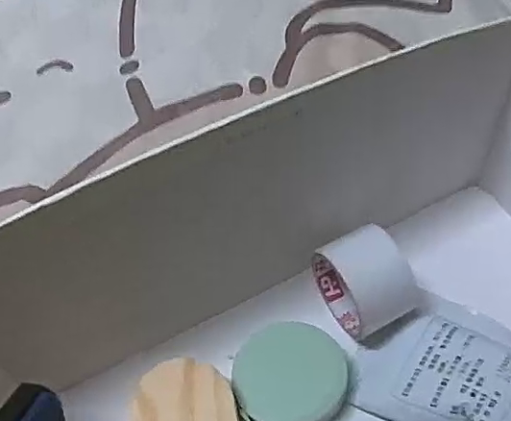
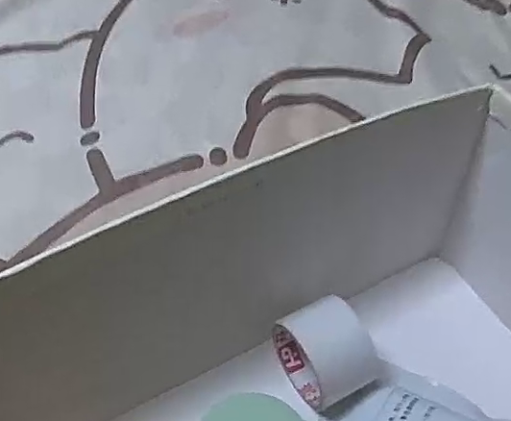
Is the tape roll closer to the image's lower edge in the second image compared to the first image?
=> Yes.
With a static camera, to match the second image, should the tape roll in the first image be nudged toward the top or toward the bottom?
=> Toward the bottom.
